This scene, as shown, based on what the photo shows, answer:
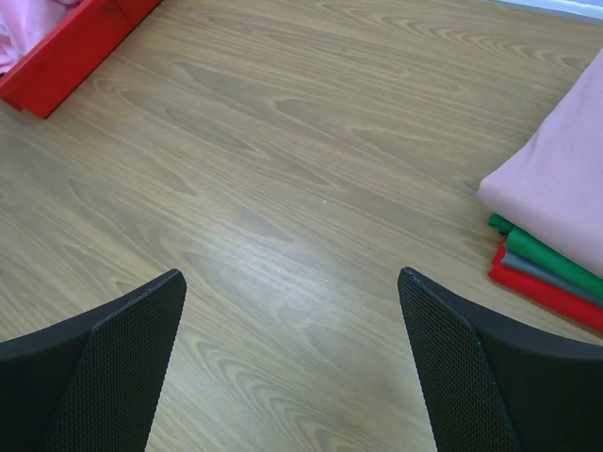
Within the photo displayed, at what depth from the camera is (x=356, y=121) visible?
420 millimetres

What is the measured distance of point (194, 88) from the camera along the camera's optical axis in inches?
19.72

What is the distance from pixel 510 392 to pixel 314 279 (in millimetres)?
292

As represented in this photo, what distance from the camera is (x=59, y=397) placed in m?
0.074

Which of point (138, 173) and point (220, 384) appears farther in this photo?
point (138, 173)

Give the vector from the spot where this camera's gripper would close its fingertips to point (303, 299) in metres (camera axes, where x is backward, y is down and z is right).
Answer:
(-0.203, 0.049, 0.006)

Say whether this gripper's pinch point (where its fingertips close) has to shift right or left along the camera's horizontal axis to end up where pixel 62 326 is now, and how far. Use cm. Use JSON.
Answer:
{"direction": "left", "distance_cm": 5.4}

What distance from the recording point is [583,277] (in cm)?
25.8

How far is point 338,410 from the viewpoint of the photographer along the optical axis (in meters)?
0.309

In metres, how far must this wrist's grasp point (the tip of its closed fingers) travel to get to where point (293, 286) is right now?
0.214

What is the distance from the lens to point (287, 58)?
19.04 inches

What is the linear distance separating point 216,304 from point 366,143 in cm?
23.3

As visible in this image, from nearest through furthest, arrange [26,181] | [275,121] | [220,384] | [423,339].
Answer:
1. [423,339]
2. [220,384]
3. [275,121]
4. [26,181]

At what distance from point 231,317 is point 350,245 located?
13.7cm

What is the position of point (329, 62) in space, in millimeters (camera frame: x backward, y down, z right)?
(-465, -209, 32)

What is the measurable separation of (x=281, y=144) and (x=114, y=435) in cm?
36.9

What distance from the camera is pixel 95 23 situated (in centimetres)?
52.5

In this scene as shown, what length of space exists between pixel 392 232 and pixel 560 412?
1.008 ft

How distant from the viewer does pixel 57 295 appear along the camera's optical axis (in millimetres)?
416

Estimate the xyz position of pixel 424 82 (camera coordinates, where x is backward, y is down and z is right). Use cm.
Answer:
(-42.1, -16.7, 13.8)

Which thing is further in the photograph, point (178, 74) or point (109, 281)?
point (178, 74)

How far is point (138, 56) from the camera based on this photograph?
1.826ft

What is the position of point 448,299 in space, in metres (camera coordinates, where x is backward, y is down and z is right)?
(-0.106, 0.021, 0.042)

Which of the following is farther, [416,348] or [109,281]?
[109,281]

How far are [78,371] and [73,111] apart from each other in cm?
58.0

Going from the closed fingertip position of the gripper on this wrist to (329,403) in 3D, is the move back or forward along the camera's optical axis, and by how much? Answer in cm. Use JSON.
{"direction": "forward", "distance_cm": 16.3}

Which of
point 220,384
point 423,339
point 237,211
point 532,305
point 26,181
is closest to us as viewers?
point 423,339
